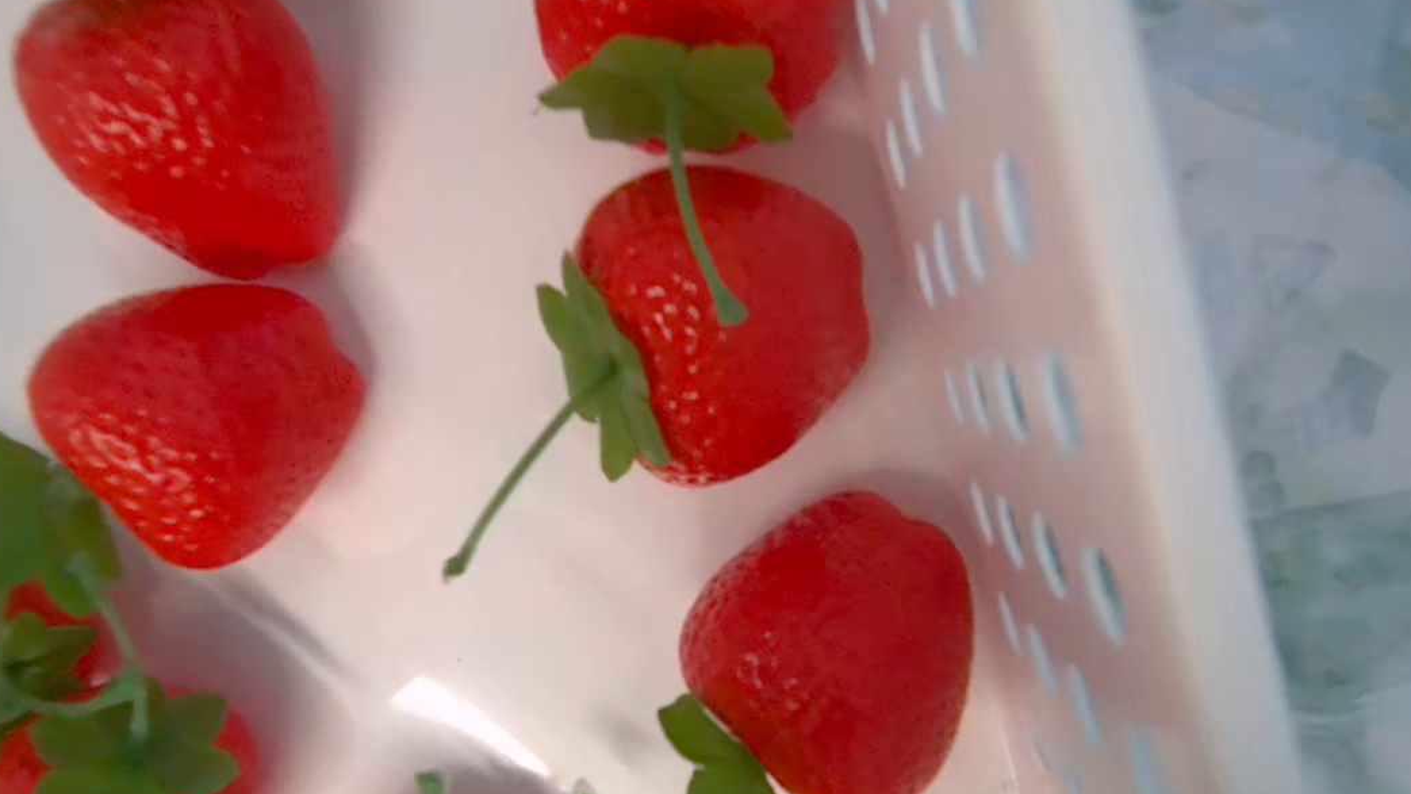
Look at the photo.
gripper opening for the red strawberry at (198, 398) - 4.0 centimeters
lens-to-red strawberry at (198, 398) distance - 12.8 centimeters
